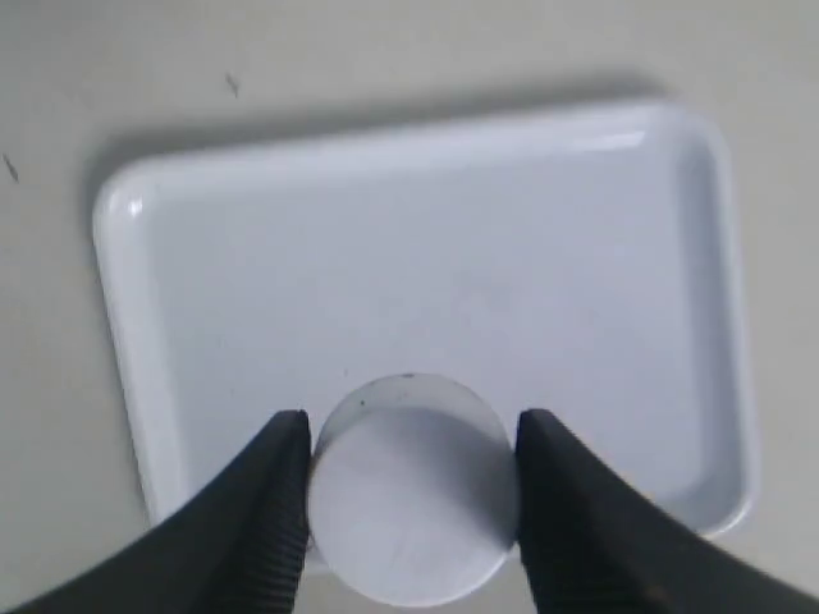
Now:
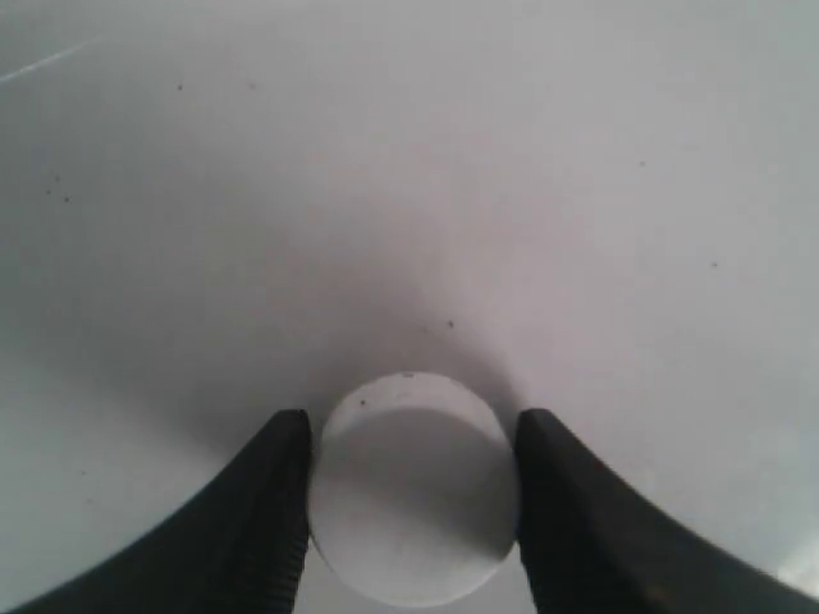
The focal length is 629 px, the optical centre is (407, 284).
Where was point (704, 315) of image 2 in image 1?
[590, 351]
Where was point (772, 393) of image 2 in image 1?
[616, 393]
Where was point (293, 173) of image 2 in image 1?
[411, 248]
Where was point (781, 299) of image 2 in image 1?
[627, 350]
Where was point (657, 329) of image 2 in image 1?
[567, 353]
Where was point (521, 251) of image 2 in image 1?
[511, 304]
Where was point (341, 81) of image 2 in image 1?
[442, 210]
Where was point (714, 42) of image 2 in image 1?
[618, 227]
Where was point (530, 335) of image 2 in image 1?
[507, 345]
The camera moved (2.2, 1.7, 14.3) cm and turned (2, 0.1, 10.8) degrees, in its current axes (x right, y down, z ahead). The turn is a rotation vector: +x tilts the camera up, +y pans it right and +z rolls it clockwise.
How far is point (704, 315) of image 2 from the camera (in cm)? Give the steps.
In image 1: (590, 351)
Lens distortion: small
Corrected for the turn = (590, 351) rotated by (-2, -0.1, -10.8) degrees = (601, 338)
Disparity in x = 601 − 704 = -103 px
Pixels from centre = 601 − 407 = 194 px
Depth = (focal length × move right − pixels from centre × move ahead) / disparity = (629 × 2.2 − 194 × 14.3) / (-103) = (1383.8 − 2774.2) / (-103) = -1390.4 / (-103) = 13.5 cm
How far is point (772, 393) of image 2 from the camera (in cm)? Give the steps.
In image 1: (616, 393)
Lens distortion: small
Corrected for the turn = (616, 393) rotated by (-2, -0.1, -10.8) degrees = (635, 374)
Disparity in x = 635 − 772 = -137 px
Pixels from centre = 635 − 407 = 228 px
Depth = (focal length × move right − pixels from centre × move ahead) / disparity = (629 × 2.2 − 228 × 14.3) / (-137) = (1383.8 − 3260.4) / (-137) = -1876.6 / (-137) = 13.7 cm
